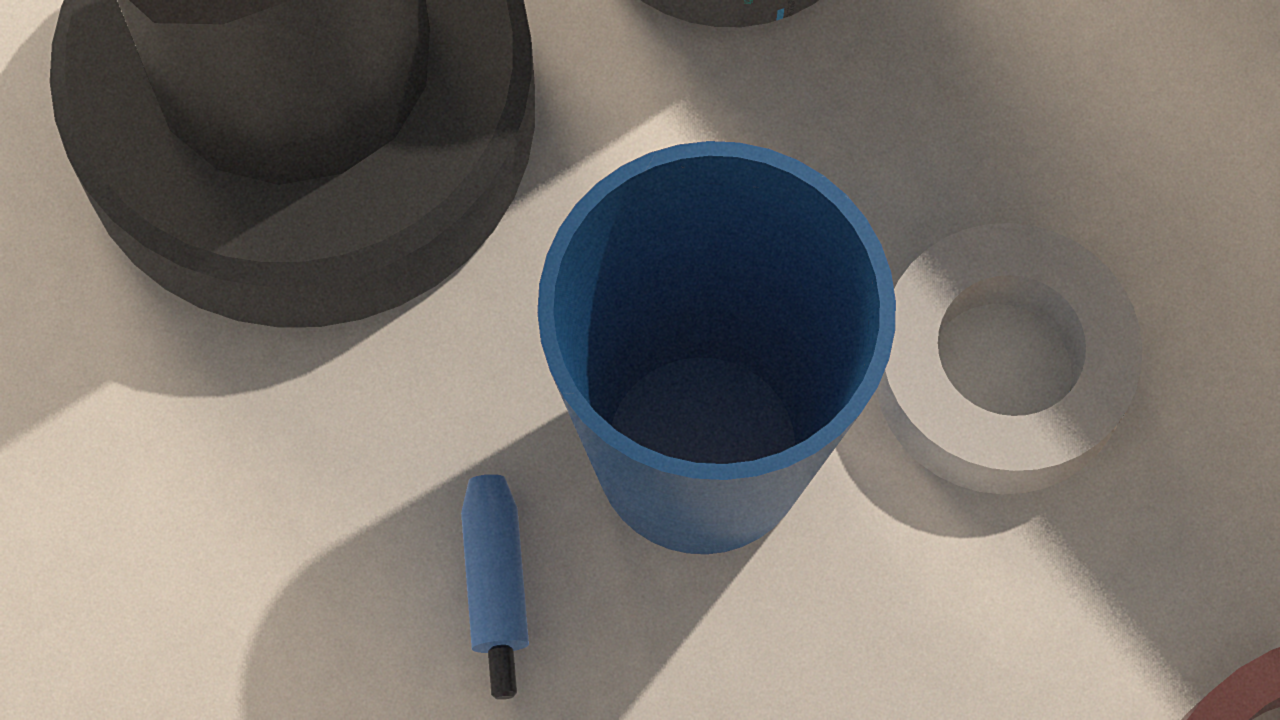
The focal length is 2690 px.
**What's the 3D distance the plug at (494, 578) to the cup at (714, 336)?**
Measured in 3D, the distance from the plug at (494, 578) to the cup at (714, 336) is 7.1 cm.

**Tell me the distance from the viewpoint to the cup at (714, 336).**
The picture puts the cup at (714, 336) at a depth of 58.4 cm.

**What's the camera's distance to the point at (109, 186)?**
In camera coordinates, the point at (109, 186) has a depth of 57.3 cm.

